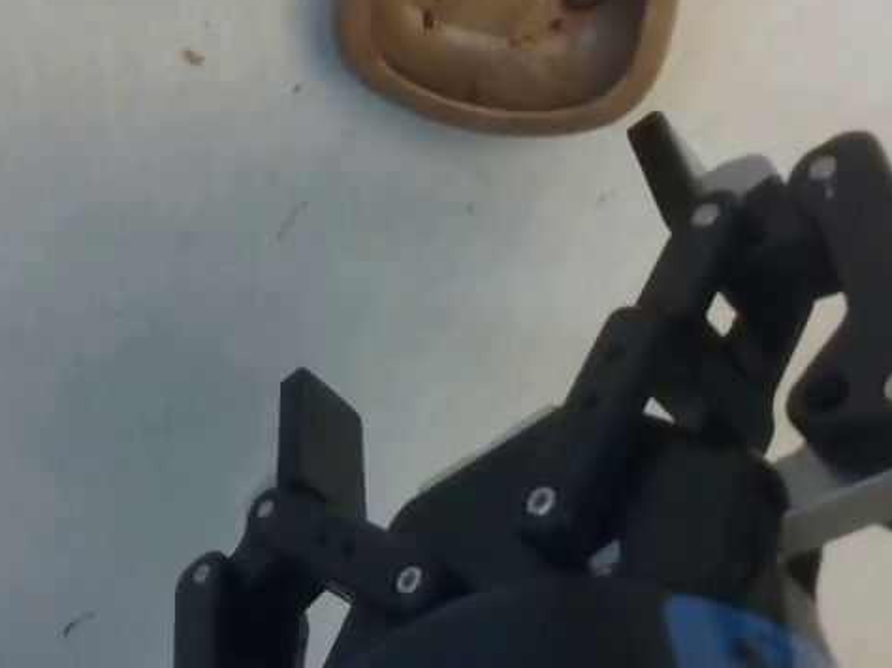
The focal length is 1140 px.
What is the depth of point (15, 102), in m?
0.288
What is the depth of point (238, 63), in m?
0.281
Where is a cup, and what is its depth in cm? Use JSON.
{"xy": [510, 38], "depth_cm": 27.1}
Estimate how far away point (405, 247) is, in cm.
31.2
